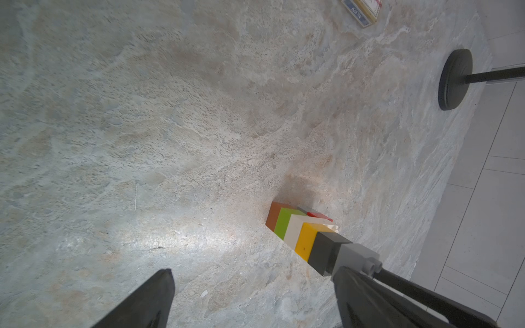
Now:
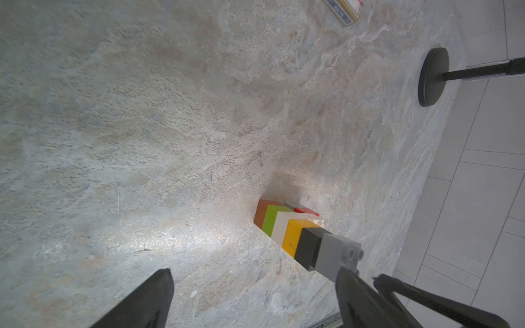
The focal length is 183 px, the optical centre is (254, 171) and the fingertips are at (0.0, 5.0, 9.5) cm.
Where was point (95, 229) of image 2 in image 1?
[113, 225]
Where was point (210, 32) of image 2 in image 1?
[228, 36]
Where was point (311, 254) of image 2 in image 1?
[326, 259]
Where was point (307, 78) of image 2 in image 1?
[322, 80]
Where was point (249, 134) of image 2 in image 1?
[263, 136]
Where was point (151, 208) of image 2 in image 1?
[166, 207]
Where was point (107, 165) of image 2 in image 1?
[127, 163]
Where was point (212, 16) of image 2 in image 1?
[230, 19]
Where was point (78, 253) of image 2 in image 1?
[97, 247]
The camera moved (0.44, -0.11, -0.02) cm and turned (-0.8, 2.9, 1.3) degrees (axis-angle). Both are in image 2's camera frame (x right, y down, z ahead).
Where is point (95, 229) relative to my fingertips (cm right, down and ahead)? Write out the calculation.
Match in image 1: (113, 225)
Lens distortion: small
With the camera's turn undone = (113, 225) rotated by (0.8, -2.9, -1.3) degrees = (100, 228)
Disparity in x = 100 − 95 = 5 px, too small to triangulate
Depth by eye ≈ 15.0 cm
Right of the camera ≈ -13.1 cm
Down from the camera ≈ 4.4 cm
From the fingertips = (right, down, depth) − fingertips = (-13.1, 4.4, 15.0) − (0.0, 5.0, 9.5) = (-13.1, -0.6, 5.5) cm
Between the fingers? no
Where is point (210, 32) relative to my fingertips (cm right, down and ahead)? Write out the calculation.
Match in image 1: (228, 36)
Lens distortion: small
With the camera's turn undone = (228, 36) rotated by (0.8, -2.9, -1.3) degrees = (215, 32)
Disparity in x = 215 − 210 = 5 px, too small to triangulate
Depth by eye ≈ 16.2 cm
Right of the camera ≈ -3.9 cm
Down from the camera ≈ -11.6 cm
From the fingertips = (right, down, depth) − fingertips = (-3.9, -11.6, 16.2) − (0.0, 5.0, 9.5) = (-3.9, -16.6, 6.7) cm
Between the fingers? no
